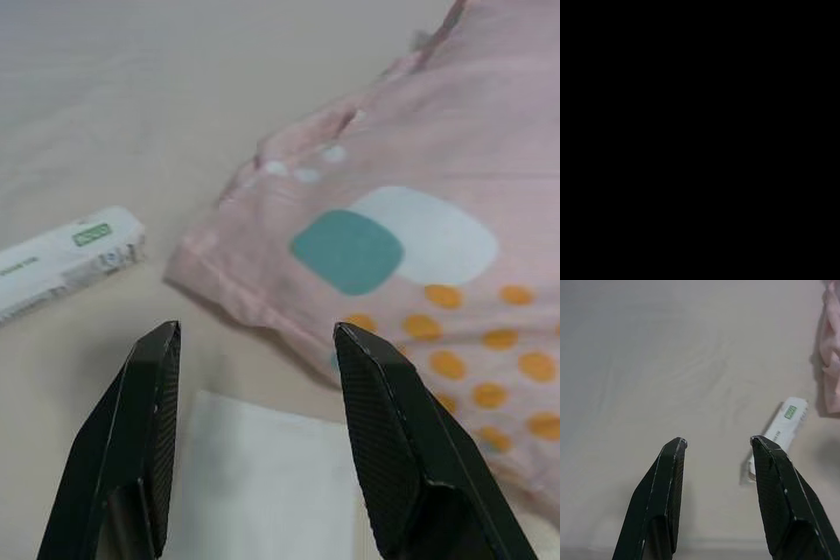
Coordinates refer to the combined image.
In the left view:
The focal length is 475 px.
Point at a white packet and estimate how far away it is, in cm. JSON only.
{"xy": [21, 289], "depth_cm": 30.3}
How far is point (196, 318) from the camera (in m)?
0.331
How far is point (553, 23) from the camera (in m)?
0.340
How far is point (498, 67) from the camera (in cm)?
31.0
